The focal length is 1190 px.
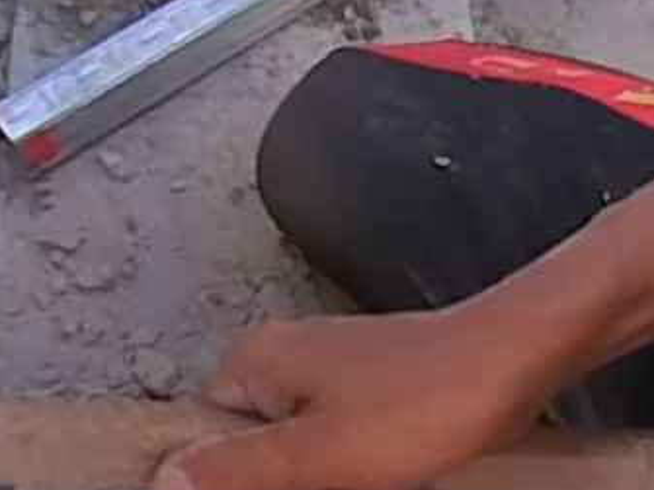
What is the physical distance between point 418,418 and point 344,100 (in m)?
0.246

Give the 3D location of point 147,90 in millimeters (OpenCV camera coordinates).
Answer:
(-106, -91, 706)

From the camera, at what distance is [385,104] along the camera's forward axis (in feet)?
1.869

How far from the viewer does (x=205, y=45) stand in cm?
71.1

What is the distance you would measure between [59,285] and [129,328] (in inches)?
1.86

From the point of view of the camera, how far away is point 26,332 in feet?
2.134

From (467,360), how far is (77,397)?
0.315 m

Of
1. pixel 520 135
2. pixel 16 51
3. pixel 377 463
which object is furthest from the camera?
pixel 16 51

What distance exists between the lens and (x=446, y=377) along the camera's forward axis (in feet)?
1.238

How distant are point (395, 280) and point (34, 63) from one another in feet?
1.012

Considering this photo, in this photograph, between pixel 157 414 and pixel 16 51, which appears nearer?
pixel 157 414

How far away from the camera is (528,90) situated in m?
0.539

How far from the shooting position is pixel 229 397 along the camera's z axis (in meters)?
0.402

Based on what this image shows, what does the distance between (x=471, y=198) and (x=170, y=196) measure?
0.220 meters

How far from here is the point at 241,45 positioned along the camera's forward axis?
0.731 meters

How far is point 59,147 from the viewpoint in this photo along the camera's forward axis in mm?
690

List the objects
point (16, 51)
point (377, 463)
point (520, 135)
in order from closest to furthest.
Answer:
point (377, 463)
point (520, 135)
point (16, 51)

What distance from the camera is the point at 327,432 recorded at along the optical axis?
37.3 cm

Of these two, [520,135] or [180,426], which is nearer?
[180,426]

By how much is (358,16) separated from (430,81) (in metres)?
0.205

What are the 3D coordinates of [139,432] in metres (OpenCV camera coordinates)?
(-0.061, 0.061, 0.392)

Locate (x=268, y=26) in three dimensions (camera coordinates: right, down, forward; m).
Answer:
(-0.036, -0.135, 0.736)
